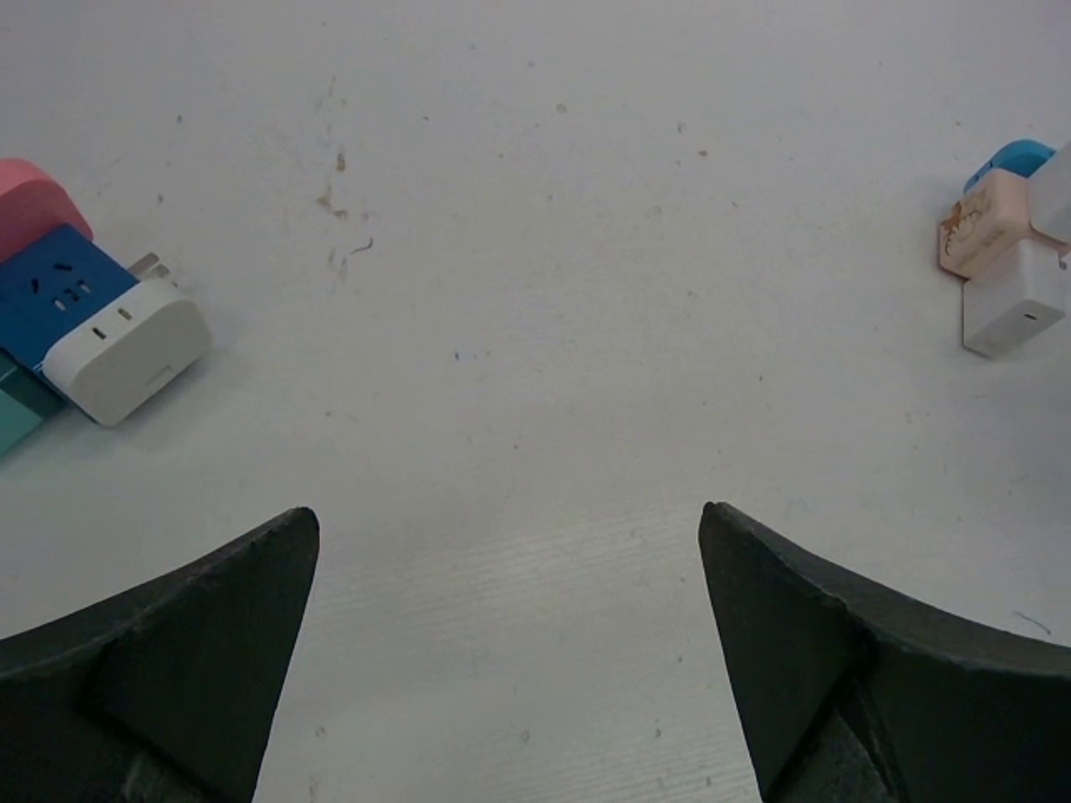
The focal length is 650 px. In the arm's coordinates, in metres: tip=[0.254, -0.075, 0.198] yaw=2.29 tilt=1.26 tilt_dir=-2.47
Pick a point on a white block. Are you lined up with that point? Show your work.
White block: pixel (1013, 300)
Where the gripper would land if it went straight down: (465, 609)
Gap right in the picture ≈ 0.342 m
Gap up in the picture ≈ 0.195 m
Picture right, in the arm's axes = (cos(yaw), sin(yaw)) = (cos(2.29), sin(2.29)) = (-0.659, 0.752)
Picture up, in the arm's axes = (-sin(yaw), cos(yaw)) = (-0.752, -0.659)
Move = gap right × picture right + gap up × picture up = 0.342 × (-0.659, 0.752) + 0.195 × (-0.752, -0.659) = (-0.372, 0.129) m
Goal = tip + move = (0.254, -0.075) + (-0.372, 0.129) = (-0.118, 0.054) m
Distance to move = √((-0.372)² + 0.129²) = 0.394 m
Lined up (within 0.02 m)? 0.394 ≥ 0.02, so no
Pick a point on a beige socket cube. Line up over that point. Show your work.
Beige socket cube: pixel (988, 221)
Where the gripper would land if it went straight down: (465, 609)
Gap right in the picture ≈ 0.332 m
Gap up in the picture ≈ 0.248 m
Picture right, in the arm's axes = (cos(yaw), sin(yaw)) = (cos(2.29), sin(2.29)) = (-0.659, 0.752)
Picture up, in the arm's axes = (-sin(yaw), cos(yaw)) = (-0.752, -0.659)
Move = gap right × picture right + gap up × picture up = 0.332 × (-0.659, 0.752) + 0.248 × (-0.752, -0.659) = (-0.405, 0.086) m
Goal = tip + move = (0.254, -0.075) + (-0.405, 0.086) = (-0.151, 0.011) m
Distance to move = √((-0.405)² + 0.086²) = 0.414 m
Lined up already (within 0.02 m)? 0.414 ≥ 0.02, so no
